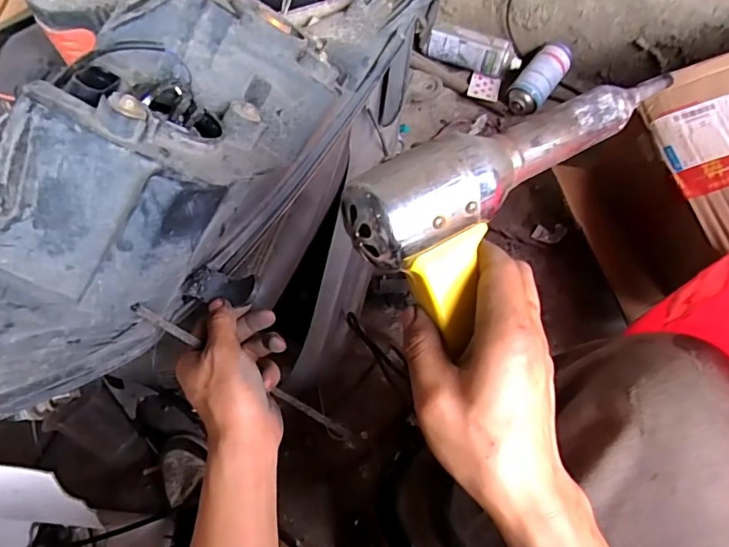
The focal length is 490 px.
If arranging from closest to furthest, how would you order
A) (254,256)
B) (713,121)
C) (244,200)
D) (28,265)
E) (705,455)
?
(705,455) → (28,265) → (244,200) → (254,256) → (713,121)

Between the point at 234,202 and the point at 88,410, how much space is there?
51.2 cm

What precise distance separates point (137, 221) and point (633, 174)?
2.194ft

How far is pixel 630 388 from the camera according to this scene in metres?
0.296

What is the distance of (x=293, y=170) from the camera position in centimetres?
45.4

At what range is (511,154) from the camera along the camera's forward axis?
0.911 ft

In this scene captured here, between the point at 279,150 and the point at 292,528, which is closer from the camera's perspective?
the point at 279,150

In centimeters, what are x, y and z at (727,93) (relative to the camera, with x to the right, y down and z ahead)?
(45.0, -22.3, 61.1)

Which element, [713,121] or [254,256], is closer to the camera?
[254,256]

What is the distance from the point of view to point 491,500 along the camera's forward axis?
0.235m

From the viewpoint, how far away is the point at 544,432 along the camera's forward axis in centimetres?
24.5

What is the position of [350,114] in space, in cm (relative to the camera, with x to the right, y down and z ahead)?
(-1.4, -15.5, 47.9)

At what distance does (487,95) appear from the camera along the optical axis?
90.9 cm

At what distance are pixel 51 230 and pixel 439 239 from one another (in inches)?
9.76

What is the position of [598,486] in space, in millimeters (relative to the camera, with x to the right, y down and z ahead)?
(136, 124, 285)

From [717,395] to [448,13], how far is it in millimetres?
849

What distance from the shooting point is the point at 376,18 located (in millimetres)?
481

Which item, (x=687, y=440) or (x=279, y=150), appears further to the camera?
(x=279, y=150)

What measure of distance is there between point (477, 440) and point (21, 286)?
301mm

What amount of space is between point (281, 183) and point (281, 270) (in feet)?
0.298

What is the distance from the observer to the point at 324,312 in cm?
56.3

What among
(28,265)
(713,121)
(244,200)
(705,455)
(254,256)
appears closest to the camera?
(705,455)

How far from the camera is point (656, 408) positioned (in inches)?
11.15
